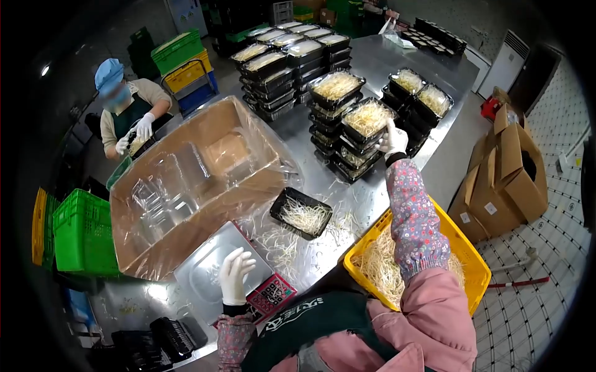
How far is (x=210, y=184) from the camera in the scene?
2.303 feet

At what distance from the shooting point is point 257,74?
25.01 inches

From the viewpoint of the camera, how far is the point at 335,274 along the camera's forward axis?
0.77 m

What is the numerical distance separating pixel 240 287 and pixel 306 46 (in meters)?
0.91

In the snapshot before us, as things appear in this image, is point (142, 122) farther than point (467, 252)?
Yes

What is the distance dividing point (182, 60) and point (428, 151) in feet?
8.22

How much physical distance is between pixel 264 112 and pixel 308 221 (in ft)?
1.81

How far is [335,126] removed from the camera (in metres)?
0.62

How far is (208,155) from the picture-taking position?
2.574 feet

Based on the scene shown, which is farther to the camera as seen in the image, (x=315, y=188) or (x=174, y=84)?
(x=174, y=84)

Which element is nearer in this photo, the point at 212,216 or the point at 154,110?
the point at 212,216

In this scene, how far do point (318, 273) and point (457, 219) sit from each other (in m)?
1.62

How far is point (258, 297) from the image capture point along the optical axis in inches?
19.23

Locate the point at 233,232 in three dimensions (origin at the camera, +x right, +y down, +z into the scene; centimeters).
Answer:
(-22.4, 15.0, 55.1)

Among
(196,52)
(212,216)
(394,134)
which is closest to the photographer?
(394,134)

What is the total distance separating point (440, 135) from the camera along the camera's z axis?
844 millimetres

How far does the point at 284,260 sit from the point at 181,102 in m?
2.41

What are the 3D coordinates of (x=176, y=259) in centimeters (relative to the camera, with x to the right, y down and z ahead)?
(-46.7, 27.2, 53.4)

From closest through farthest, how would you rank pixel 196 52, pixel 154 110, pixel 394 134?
1. pixel 394 134
2. pixel 154 110
3. pixel 196 52

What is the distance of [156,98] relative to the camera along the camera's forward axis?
77.2cm

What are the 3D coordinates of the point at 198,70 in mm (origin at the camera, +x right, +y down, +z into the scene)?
(-1252, -1334, 1696)

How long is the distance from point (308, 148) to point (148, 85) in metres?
1.03

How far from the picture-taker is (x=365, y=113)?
0.53m
